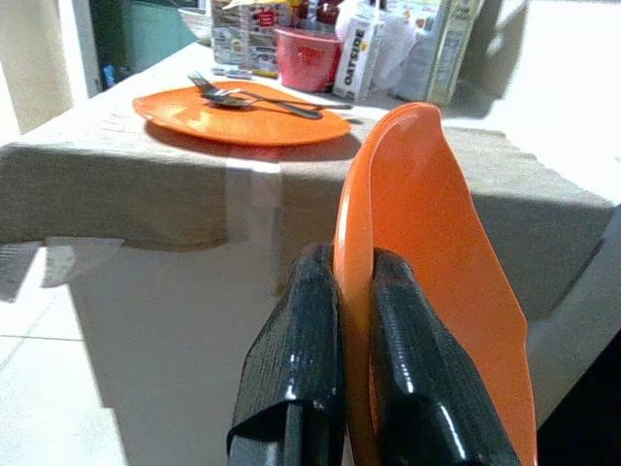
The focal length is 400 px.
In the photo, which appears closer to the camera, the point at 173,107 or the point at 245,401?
the point at 245,401

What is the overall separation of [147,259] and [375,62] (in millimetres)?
439

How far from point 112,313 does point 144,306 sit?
40 millimetres

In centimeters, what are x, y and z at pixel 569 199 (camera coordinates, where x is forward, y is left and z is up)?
(36.5, -23.6, 3.2)

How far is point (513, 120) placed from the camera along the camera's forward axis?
0.56 m

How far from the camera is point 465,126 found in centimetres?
56.7

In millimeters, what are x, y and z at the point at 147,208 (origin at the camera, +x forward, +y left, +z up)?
(346, 146, 23)

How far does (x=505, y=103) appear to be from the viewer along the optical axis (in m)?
0.59

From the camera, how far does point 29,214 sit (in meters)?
0.34

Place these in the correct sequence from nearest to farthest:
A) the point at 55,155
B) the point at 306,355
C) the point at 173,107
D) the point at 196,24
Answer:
the point at 306,355
the point at 55,155
the point at 173,107
the point at 196,24

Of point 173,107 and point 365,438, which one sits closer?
point 365,438

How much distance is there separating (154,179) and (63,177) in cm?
7.5

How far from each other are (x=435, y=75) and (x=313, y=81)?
7.62 inches

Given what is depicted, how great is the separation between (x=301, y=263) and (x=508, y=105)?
61.3 centimetres

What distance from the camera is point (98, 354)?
1.575 ft

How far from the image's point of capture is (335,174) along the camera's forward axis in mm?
349

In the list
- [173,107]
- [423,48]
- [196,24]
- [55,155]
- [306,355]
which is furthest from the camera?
[196,24]

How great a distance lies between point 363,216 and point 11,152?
350mm

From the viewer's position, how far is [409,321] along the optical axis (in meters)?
0.07

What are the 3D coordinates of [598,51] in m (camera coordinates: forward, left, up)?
(0.429, -0.309, 0.199)

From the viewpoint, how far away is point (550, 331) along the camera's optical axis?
0.46 metres

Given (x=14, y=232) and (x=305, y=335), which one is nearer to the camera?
(x=305, y=335)

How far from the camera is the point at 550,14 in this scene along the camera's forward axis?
0.52m
